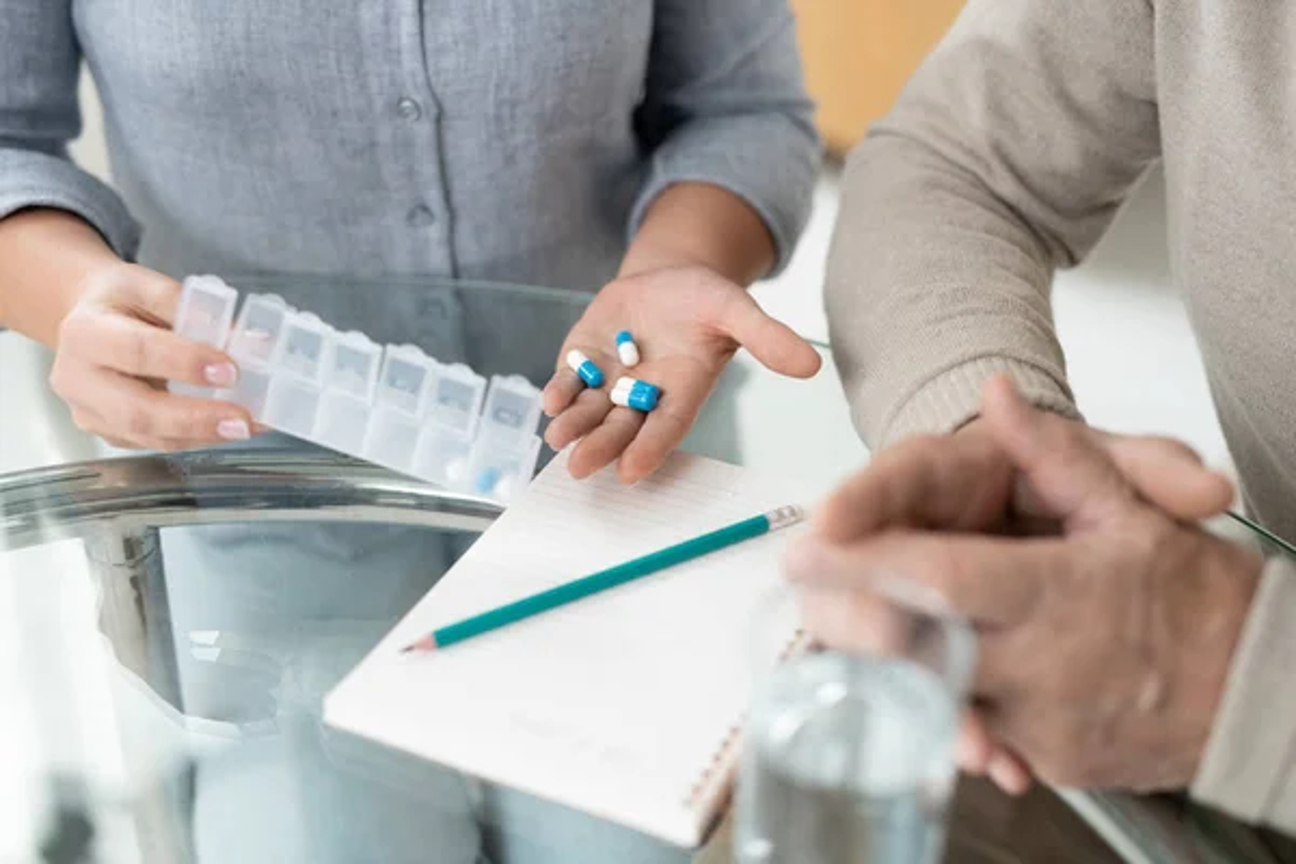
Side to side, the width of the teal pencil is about 0.7 centimeters.
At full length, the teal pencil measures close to 16.6 centimeters.
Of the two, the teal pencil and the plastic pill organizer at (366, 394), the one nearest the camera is the teal pencil.
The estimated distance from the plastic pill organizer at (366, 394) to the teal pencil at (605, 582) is 19.6 centimeters.
